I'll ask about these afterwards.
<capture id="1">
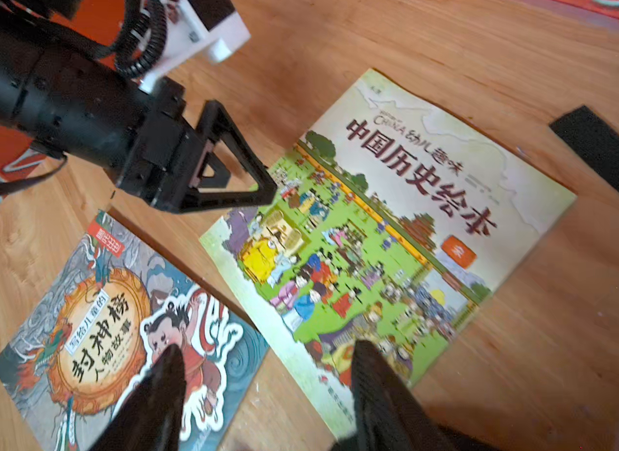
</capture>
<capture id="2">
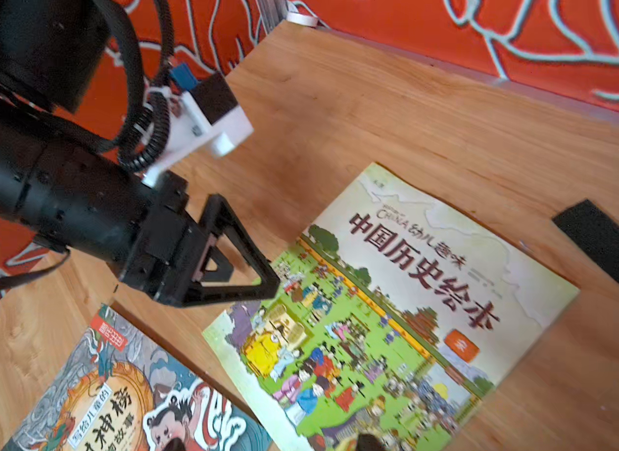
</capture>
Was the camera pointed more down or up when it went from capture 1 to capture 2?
Up

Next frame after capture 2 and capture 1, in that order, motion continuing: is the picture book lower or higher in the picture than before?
Higher

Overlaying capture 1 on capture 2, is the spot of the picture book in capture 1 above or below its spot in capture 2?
Above

